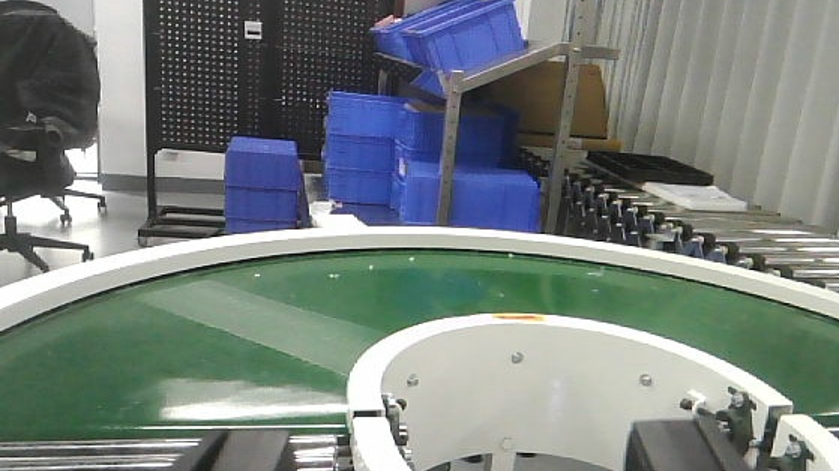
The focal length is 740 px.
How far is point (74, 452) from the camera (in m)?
0.772
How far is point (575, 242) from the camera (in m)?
1.702
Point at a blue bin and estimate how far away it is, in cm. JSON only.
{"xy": [354, 114], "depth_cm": 346.8}
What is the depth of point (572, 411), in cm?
119.0
